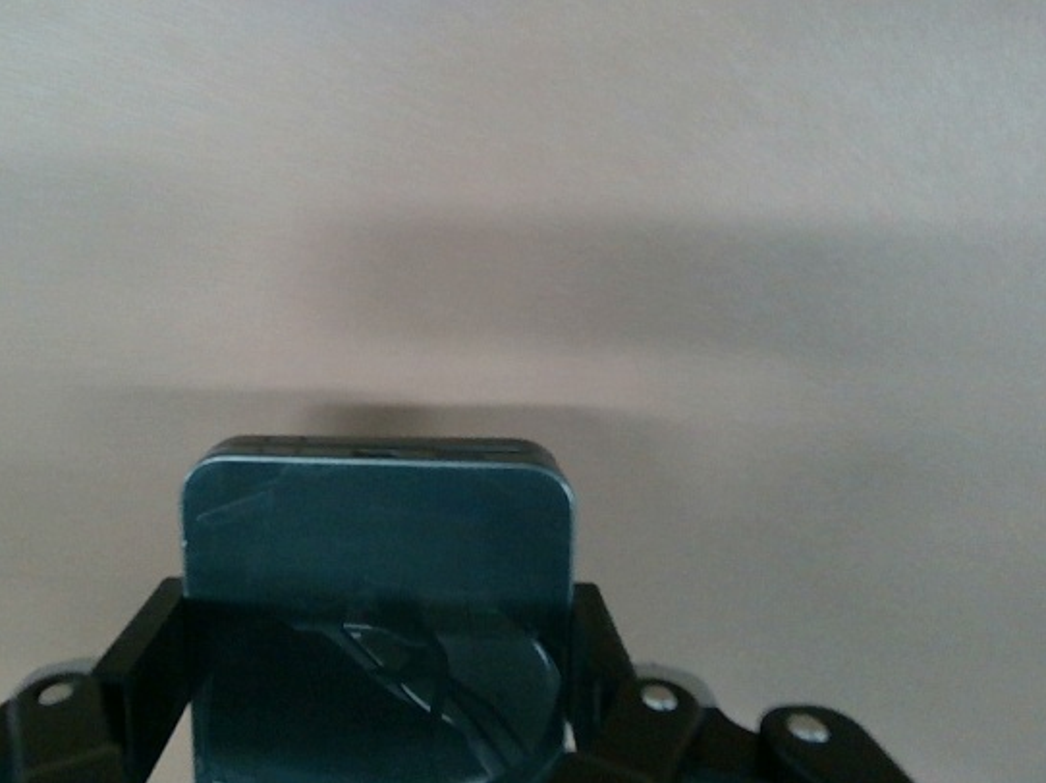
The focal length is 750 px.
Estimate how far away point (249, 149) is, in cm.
17.6
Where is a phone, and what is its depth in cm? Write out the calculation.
Location: (388, 577)
Opposite edges: (228, 618), (566, 618)
Apparent size = 566 - 228 = 338 px
Actual size ~ 6.3 cm
Depth = focal length * actual size / apparent size = 750 * 6.3 / 338 = 14.0 cm
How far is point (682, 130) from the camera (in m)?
0.175
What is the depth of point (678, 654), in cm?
20.5
